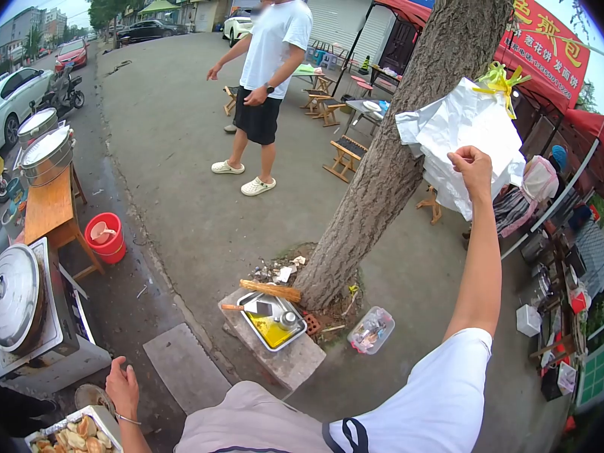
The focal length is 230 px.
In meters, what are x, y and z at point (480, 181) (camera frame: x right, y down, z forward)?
(0.335, -0.081, 0.338)

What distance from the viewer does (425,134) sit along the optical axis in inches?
17.23

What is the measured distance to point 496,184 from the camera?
36.9 cm

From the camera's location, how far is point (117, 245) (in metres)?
1.292

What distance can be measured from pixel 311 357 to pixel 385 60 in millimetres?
7116

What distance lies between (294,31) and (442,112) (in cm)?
93.6

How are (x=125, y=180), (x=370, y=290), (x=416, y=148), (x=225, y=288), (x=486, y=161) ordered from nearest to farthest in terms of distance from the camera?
(x=486, y=161), (x=416, y=148), (x=225, y=288), (x=370, y=290), (x=125, y=180)

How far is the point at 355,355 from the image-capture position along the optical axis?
1311 millimetres

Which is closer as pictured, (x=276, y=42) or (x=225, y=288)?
(x=276, y=42)

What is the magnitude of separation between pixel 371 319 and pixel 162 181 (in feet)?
6.928

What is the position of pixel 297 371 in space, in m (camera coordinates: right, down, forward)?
(-0.016, 0.763, 1.054)

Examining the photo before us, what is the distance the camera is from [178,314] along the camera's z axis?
1302 mm

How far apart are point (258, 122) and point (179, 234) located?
1049mm

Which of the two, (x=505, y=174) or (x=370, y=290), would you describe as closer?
(x=505, y=174)

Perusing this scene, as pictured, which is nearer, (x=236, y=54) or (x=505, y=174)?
(x=505, y=174)

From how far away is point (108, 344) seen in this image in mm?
957

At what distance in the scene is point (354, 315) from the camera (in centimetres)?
144.7

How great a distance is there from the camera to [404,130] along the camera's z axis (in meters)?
0.502

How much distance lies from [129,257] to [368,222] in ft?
5.552

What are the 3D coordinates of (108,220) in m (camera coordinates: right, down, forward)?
(-1.396, -0.034, 1.260)

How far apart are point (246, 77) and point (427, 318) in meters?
2.030

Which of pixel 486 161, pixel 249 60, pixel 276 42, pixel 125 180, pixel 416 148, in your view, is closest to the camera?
pixel 486 161

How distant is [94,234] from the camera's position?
1.182 m
